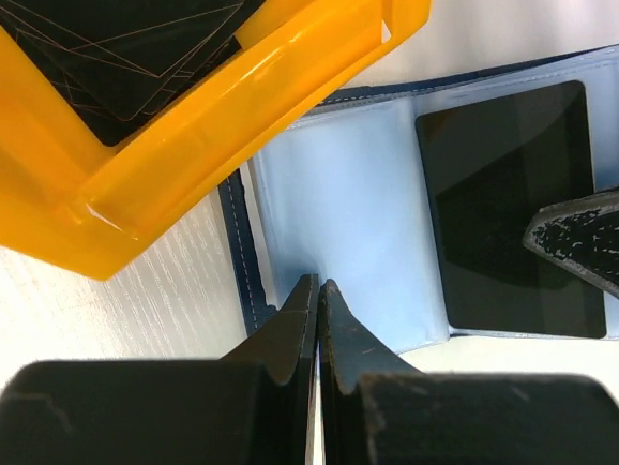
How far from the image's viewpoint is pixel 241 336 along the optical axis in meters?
0.153

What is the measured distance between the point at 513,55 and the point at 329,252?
0.108 meters

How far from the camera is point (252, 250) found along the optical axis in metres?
0.145

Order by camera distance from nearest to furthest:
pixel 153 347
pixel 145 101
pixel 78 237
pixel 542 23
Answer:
pixel 78 237 → pixel 145 101 → pixel 153 347 → pixel 542 23

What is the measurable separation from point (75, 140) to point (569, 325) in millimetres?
172

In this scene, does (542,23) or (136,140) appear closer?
(136,140)

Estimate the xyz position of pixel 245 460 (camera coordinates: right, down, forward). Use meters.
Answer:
(-0.005, 0.018, 0.032)

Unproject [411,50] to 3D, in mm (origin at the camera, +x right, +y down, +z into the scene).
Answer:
(38, -67, 154)

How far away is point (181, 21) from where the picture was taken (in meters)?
0.124

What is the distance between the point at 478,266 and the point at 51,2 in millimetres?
159

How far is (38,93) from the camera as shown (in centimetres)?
12.3

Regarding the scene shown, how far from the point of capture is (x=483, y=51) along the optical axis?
162mm

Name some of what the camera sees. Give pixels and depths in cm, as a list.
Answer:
- dark pocket (512, 204): 14.2 cm
- orange bin (180, 161): 10.4 cm

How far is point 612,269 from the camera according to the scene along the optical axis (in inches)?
4.78

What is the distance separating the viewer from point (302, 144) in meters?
0.143

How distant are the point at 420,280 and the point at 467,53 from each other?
8.9 cm

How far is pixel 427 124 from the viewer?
5.91 inches

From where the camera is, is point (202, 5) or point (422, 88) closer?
point (202, 5)
